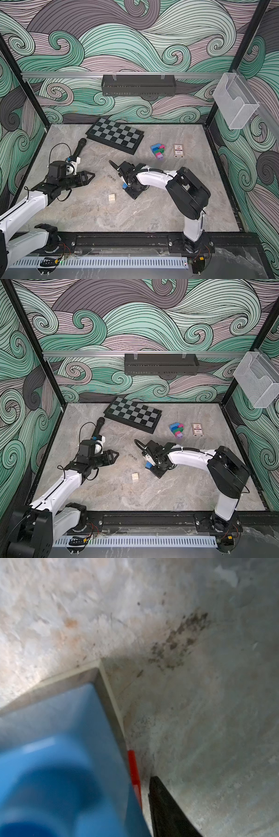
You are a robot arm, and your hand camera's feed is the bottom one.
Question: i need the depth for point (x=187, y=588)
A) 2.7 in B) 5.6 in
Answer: A

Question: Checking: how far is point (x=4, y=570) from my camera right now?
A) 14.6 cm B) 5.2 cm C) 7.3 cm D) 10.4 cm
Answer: B

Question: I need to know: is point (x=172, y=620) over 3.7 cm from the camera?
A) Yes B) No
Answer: A

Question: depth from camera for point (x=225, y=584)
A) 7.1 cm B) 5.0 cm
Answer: A

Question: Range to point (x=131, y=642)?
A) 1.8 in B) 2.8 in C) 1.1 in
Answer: B

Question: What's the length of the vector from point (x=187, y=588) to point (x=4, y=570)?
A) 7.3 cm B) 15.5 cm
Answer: A

